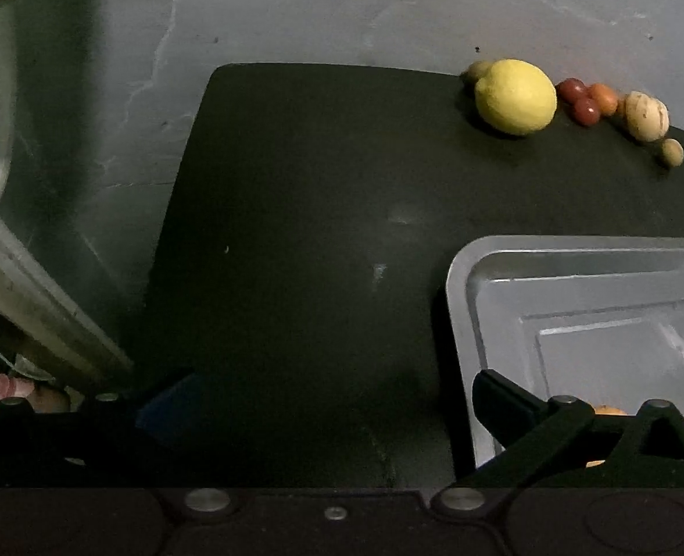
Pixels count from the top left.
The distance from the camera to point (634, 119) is 292 millimeters.
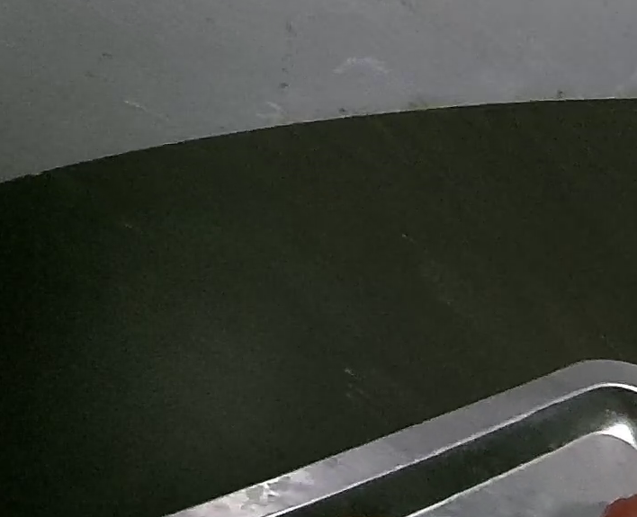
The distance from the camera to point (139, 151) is 281 millimeters.
